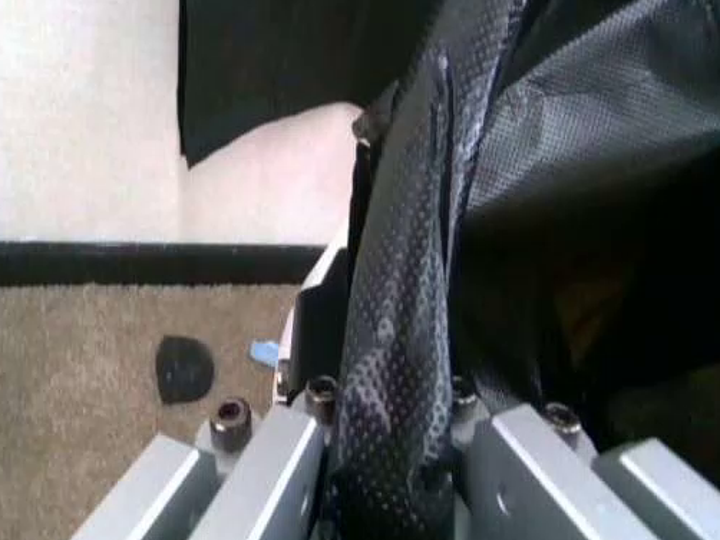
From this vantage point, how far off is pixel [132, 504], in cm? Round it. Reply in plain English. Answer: I'd estimate 7 centimeters.
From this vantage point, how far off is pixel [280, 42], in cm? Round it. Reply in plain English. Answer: I'd estimate 33 centimeters.
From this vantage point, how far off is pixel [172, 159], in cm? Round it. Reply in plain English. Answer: I'd estimate 42 centimeters.
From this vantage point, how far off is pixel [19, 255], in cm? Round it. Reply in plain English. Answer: I'd estimate 43 centimeters.
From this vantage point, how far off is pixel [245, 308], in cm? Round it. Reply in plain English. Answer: I'd estimate 55 centimeters.
